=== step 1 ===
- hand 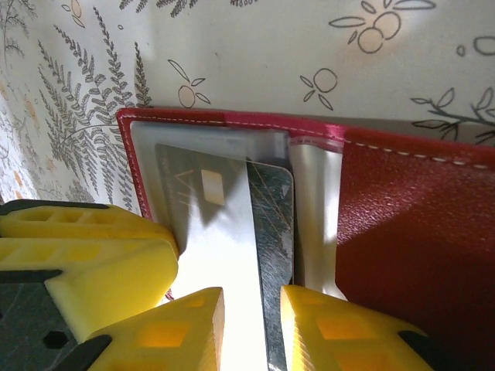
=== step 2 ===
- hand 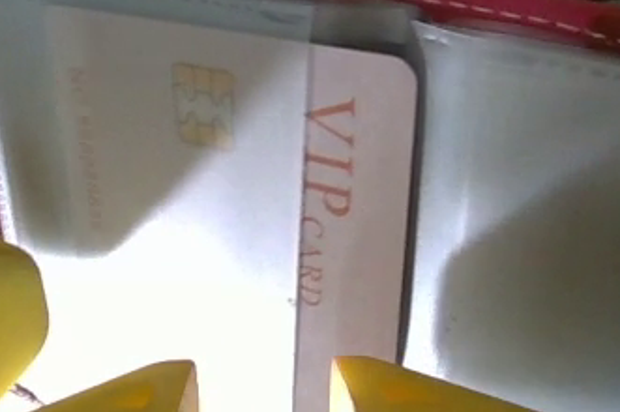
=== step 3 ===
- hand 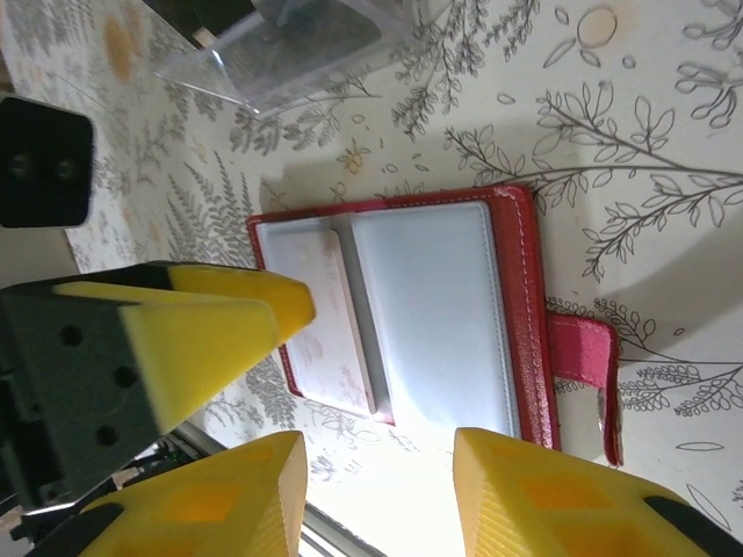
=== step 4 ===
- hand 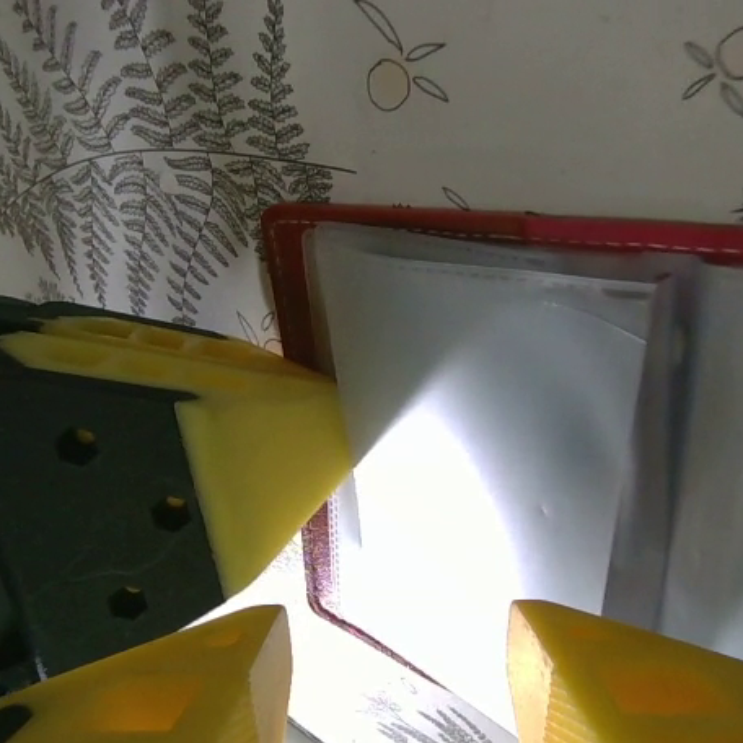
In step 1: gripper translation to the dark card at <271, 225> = 5 mm to the right, then 25 mm up, then 3 mm forward
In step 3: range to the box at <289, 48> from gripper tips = 134 mm
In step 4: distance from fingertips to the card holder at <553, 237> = 63 mm
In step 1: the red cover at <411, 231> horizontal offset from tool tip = 32 mm to the right
